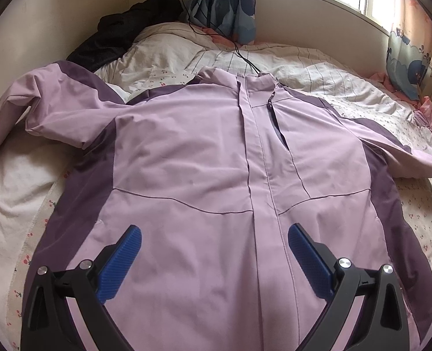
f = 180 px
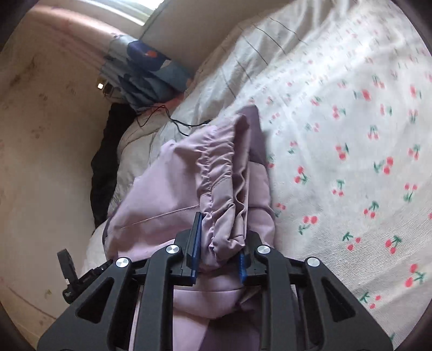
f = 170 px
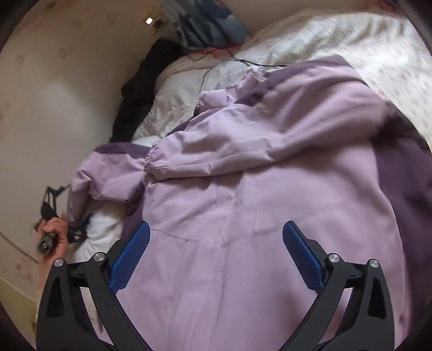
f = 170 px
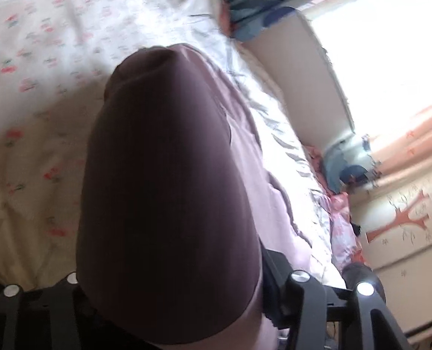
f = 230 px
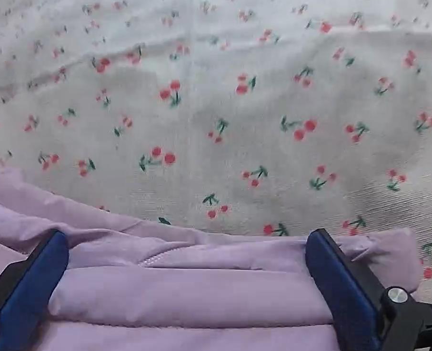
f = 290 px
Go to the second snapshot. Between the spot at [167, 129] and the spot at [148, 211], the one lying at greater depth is the spot at [167, 129].
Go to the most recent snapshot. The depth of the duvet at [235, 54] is 0.187 metres.
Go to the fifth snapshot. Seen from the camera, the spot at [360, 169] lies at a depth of 0.143 metres.
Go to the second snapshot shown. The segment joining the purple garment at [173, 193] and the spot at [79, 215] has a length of 0.917 metres.
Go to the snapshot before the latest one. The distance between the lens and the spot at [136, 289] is 0.059 metres.
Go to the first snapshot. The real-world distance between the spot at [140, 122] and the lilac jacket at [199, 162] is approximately 0.115 metres.
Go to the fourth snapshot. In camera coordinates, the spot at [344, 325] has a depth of 0.067 metres.
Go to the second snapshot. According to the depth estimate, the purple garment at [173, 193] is 0.126 metres from the camera.
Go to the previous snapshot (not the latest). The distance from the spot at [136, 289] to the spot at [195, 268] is 0.019 metres.
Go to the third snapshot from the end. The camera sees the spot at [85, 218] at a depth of 0.333 metres.
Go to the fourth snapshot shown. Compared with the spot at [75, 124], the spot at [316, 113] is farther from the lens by 1.121 metres.
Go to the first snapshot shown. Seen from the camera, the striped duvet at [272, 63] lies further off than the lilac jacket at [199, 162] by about 0.325 metres.
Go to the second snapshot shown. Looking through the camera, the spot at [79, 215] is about 0.667 metres away.
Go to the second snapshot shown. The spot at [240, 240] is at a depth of 0.085 metres.
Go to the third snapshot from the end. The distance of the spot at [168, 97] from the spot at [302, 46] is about 0.470 metres.
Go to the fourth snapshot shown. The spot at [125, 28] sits 0.332 metres from the camera.
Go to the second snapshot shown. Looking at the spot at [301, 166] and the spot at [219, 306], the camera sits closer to the spot at [219, 306].
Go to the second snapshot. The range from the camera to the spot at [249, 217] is 0.114 metres.
